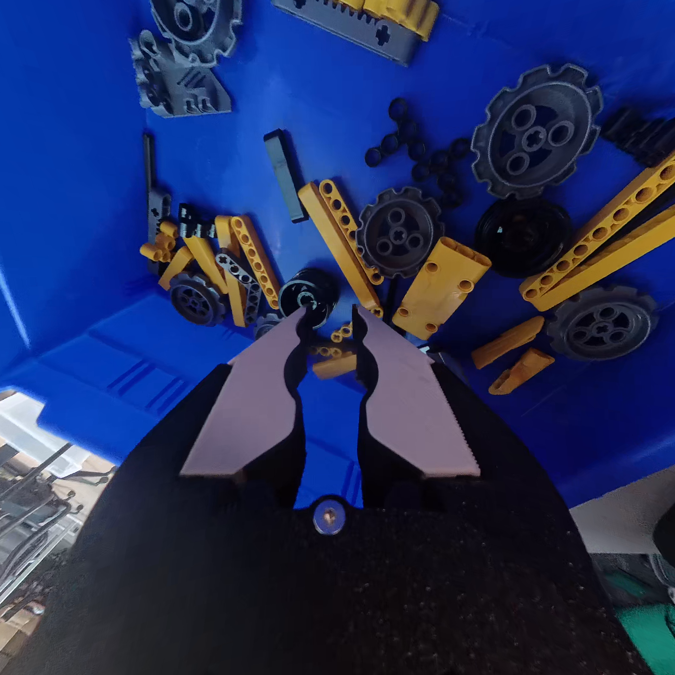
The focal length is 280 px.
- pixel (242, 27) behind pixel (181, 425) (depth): 3.9 cm
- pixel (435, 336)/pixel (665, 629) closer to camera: pixel (435, 336)
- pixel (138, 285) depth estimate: 19.0 cm
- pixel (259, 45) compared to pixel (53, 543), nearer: pixel (259, 45)
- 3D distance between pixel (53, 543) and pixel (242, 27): 458.4 cm
